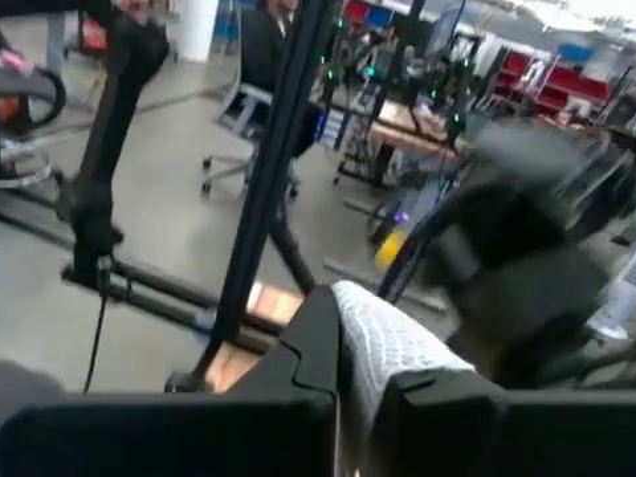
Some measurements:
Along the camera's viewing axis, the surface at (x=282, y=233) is 57.8 cm out.
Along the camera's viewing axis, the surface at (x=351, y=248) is 253.9 cm out.
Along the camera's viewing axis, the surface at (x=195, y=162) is 287.6 cm out.
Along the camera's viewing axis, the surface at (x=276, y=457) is 3.5 cm out.
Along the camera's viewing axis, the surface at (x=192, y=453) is 3.4 cm out.
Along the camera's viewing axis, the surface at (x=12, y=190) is 189.5 cm out.
